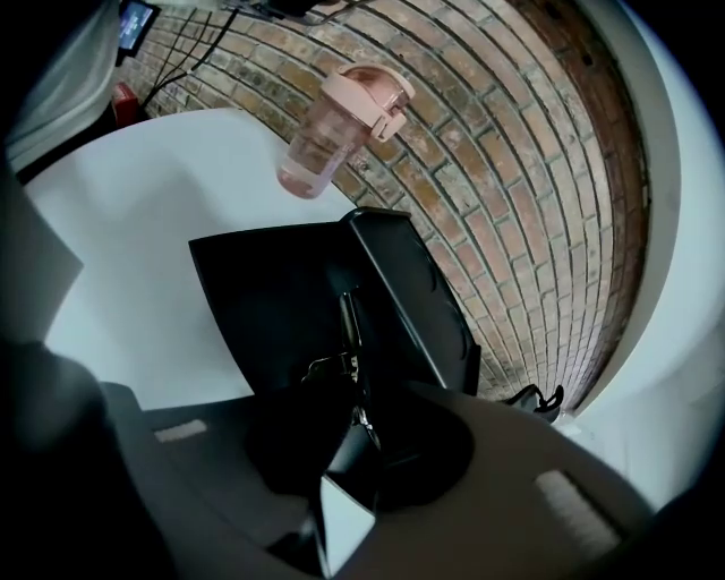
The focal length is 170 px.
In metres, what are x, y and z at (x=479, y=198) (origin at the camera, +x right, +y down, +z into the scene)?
(0.262, -0.203, 0.309)

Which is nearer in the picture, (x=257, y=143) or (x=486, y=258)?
(x=257, y=143)

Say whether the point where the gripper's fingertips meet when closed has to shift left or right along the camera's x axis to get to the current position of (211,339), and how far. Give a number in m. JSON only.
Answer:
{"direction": "left", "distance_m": 0.105}

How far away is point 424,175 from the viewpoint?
12.47 inches

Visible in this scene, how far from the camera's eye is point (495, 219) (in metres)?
0.324

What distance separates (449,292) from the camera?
245mm

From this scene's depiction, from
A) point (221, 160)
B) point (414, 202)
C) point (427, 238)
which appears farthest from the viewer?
point (427, 238)

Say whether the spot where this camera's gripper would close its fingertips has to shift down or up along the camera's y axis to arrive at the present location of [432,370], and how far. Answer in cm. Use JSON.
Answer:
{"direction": "down", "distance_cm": 2.2}

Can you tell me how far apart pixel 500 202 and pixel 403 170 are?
22.7cm

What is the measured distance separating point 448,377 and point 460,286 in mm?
404

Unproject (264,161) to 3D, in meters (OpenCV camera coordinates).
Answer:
(-0.142, -0.190, 0.197)

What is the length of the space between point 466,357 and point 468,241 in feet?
0.998

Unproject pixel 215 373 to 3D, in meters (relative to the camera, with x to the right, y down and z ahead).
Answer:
(-0.106, 0.060, 0.096)

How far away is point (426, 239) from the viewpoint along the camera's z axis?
0.419m

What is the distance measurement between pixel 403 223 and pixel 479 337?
64.2 cm

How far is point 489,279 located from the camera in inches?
17.06

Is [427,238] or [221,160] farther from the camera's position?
[427,238]

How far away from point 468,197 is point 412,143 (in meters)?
0.167

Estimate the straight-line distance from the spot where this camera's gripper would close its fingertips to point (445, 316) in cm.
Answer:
15.6

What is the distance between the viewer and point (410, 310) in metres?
0.155

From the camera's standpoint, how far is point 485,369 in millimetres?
783

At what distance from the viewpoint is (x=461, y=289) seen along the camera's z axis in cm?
48.9

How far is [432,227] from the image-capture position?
39.3 centimetres

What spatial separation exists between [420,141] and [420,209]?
0.149m

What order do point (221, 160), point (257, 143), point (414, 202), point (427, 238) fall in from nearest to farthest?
point (221, 160) → point (257, 143) → point (414, 202) → point (427, 238)

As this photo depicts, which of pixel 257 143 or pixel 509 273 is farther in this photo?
pixel 509 273

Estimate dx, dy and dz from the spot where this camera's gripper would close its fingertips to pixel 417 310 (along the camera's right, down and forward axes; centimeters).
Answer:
(6.3, -3.3, 5.8)
